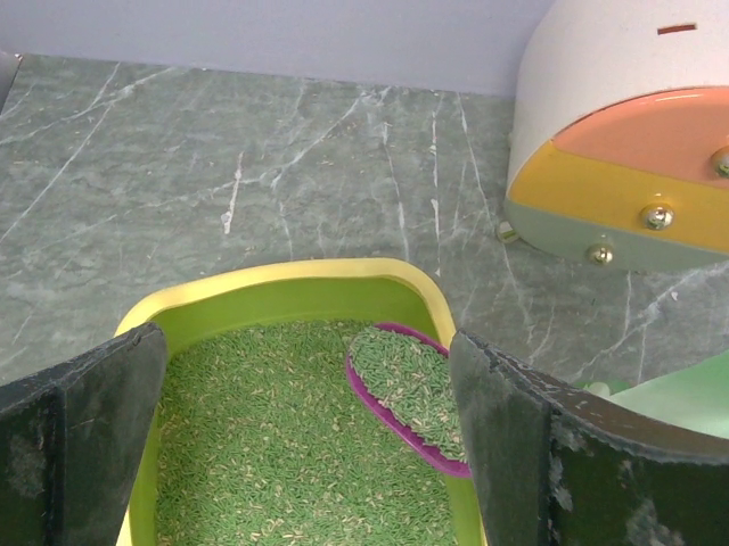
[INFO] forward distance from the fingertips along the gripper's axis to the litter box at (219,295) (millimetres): 127
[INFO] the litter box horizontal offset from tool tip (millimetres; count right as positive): -71
